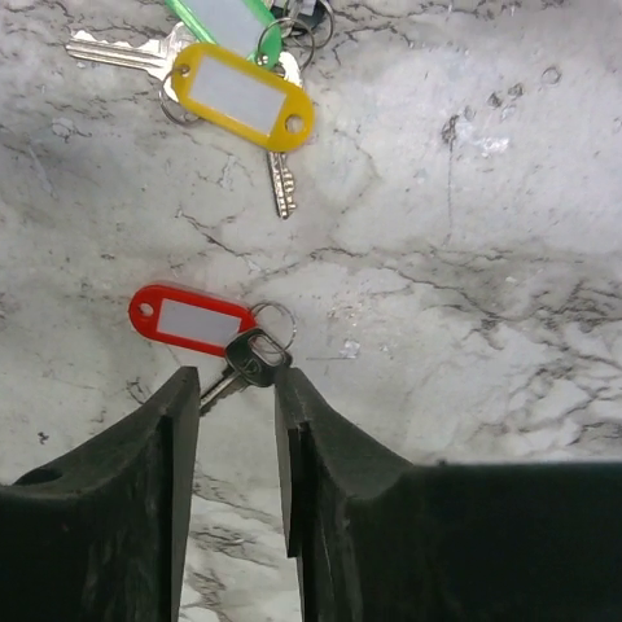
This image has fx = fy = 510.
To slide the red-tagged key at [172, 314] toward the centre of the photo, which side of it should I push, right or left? left
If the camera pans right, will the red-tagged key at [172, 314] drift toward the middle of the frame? no
